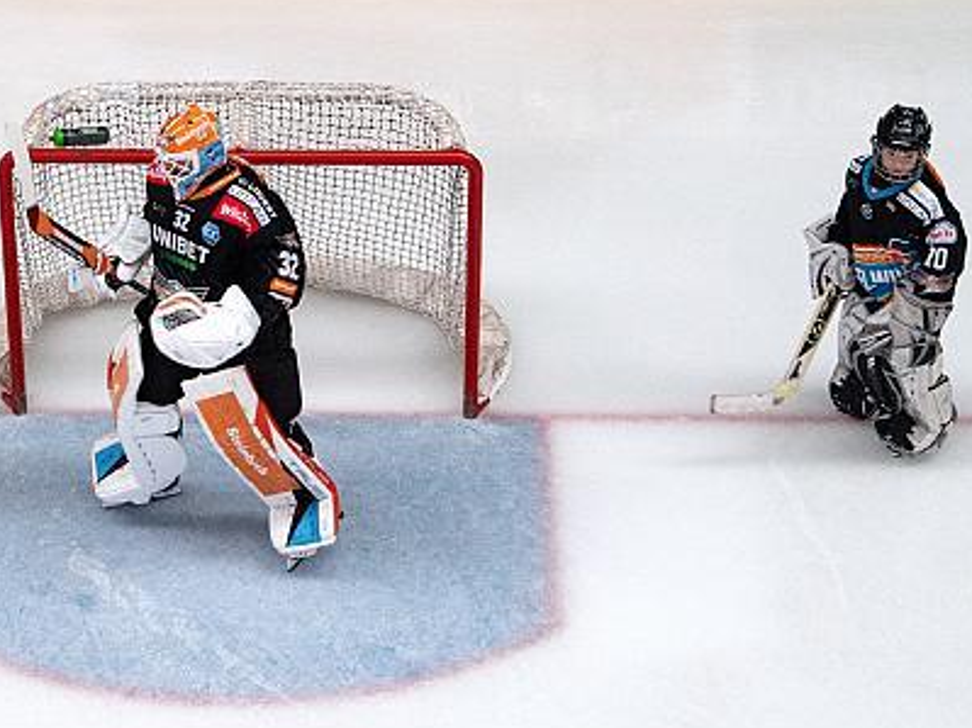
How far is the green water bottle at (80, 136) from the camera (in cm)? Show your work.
Edge pixels: (50, 138), (110, 135)
True size ~ 19.6 cm
Size in pixels = sqrt((110 - 50)**2 + (138 - 135)**2) = 60 px
Focal length ~ 2120 px
Distance = focal length * true size / size in pixels = 2120 * 19.6 / 60 = 692.5 cm
